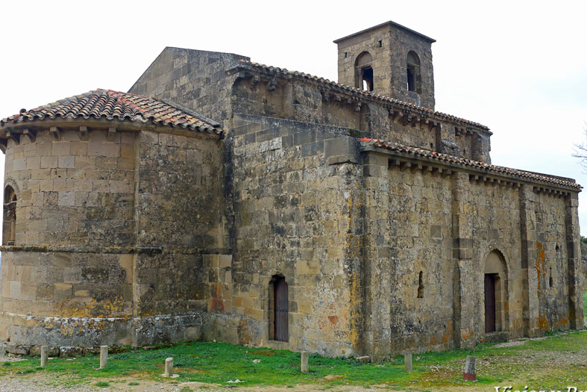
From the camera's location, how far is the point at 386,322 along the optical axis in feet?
39.2

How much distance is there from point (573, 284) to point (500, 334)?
16.6 ft

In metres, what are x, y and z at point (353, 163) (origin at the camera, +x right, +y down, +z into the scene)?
(1.23, -0.68, 11.82)

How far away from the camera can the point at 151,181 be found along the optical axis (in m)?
13.5

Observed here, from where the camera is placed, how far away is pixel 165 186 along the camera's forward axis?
45.0ft

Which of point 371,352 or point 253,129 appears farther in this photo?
point 253,129

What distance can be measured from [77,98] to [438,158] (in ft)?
29.8

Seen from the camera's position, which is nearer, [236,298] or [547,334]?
[236,298]

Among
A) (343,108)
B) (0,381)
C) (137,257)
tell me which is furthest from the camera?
(343,108)

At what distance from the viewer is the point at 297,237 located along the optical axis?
12766 millimetres

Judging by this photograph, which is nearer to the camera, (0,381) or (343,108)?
(0,381)

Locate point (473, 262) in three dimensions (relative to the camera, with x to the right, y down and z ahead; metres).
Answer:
(4.55, 1.68, 14.79)

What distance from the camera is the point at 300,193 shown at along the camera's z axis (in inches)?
504

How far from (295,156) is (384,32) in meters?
12.0

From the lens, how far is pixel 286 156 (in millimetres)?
13222

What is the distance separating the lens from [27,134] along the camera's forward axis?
12967 millimetres

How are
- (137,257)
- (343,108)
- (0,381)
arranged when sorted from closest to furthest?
(0,381)
(137,257)
(343,108)

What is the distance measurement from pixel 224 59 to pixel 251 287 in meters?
5.96

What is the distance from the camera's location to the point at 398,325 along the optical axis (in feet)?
41.1

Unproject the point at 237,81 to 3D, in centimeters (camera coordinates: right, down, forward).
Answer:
(-145, -296, 1463)

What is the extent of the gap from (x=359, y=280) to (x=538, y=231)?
8.70 metres

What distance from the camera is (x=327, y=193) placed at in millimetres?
12197

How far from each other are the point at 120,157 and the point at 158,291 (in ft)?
10.8
